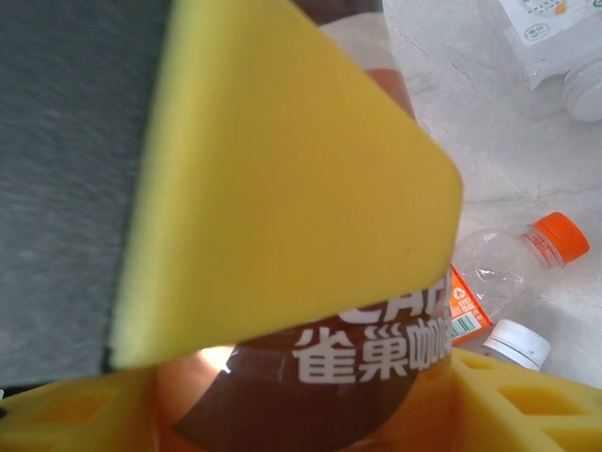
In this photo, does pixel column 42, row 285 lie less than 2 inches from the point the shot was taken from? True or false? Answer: true
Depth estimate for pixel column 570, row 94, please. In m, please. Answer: 0.253
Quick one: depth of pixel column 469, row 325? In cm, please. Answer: 22.2
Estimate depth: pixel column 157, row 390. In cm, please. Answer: 7.2
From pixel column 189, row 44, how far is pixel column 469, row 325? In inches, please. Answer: 9.3
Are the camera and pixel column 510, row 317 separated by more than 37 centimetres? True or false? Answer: false
